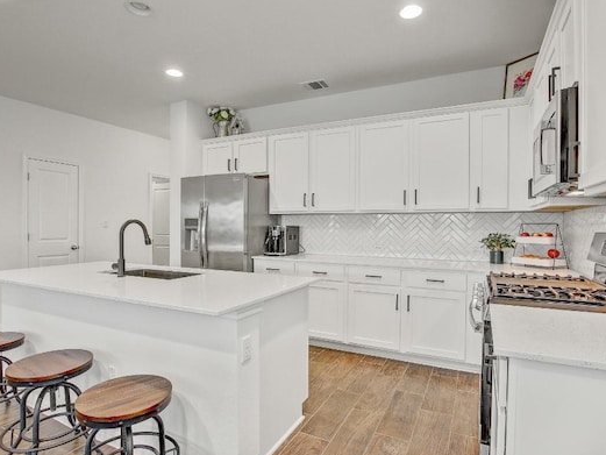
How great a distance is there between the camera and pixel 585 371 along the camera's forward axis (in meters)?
1.04

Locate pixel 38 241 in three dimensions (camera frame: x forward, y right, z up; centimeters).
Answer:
(472, -332, -18)

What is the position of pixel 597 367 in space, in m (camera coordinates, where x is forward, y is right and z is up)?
(1.01, 0.82, -0.39)

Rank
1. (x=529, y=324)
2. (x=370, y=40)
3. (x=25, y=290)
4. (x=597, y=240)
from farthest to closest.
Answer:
1. (x=370, y=40)
2. (x=25, y=290)
3. (x=597, y=240)
4. (x=529, y=324)

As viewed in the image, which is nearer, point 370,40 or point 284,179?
point 370,40

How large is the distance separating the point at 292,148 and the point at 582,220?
2.69m

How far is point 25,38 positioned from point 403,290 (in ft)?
12.3

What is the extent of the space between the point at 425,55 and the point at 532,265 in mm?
1988

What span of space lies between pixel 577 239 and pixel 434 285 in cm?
108

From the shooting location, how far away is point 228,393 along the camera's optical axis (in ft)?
5.50

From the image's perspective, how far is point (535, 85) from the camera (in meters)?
2.67

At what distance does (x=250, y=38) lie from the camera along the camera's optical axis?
2990 mm

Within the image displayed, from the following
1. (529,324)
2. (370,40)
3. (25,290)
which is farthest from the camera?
(370,40)

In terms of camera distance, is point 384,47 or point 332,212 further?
point 332,212

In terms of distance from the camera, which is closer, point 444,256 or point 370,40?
point 370,40

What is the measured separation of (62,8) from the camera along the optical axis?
8.48 ft

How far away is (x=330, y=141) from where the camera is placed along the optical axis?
3.85 metres

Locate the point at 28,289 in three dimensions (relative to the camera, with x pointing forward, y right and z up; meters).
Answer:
(2.49, -1.82, -0.41)

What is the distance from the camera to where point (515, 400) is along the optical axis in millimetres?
1117

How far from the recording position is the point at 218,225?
13.1 feet

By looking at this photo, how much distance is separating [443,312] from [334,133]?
2.04 metres

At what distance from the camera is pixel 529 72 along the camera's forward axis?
10.1ft

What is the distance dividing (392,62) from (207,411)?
10.3 ft
